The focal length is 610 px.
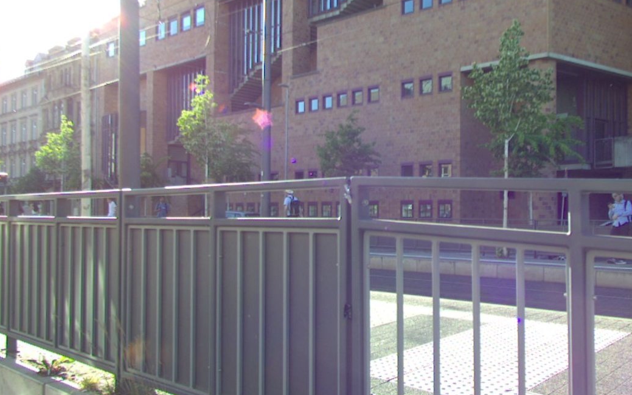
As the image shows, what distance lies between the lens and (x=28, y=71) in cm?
7066

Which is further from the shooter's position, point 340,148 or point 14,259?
point 340,148

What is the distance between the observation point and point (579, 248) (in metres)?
13.9

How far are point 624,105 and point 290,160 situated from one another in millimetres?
19753

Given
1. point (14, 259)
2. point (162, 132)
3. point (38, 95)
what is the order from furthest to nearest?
point (38, 95) → point (162, 132) → point (14, 259)

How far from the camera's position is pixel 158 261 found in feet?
59.2

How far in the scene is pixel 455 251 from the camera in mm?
16186

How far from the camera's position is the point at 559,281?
11.3 metres

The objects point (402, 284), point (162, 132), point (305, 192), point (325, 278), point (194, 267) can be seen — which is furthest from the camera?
point (162, 132)

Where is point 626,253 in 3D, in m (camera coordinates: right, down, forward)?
(6.82, 1.20, 12.92)

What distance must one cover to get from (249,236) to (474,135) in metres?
14.7

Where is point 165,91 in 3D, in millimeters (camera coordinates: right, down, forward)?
(-12469, -8610, 51704)

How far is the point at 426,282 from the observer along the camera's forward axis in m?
12.1

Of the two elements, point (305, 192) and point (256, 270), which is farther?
point (305, 192)

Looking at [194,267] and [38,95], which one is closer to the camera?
[194,267]

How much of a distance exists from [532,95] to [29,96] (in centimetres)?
6659

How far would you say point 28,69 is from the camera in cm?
7033

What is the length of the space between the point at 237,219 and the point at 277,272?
12248mm

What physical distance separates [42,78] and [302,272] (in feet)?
201

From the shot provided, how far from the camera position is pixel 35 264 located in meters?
3.57

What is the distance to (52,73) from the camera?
64422mm

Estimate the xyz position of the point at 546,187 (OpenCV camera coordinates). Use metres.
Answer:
(9.23, -0.39, 23.75)

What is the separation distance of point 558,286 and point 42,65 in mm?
66148
